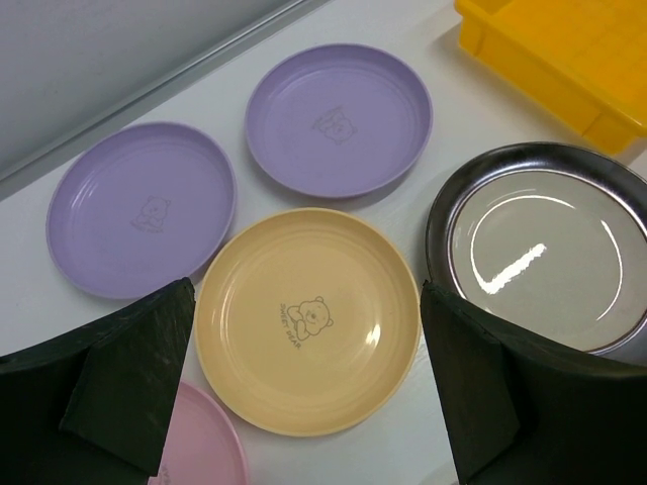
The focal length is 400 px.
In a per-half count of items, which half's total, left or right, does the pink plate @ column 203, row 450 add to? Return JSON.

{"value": "left"}

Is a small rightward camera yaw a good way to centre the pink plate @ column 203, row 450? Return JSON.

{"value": "no"}

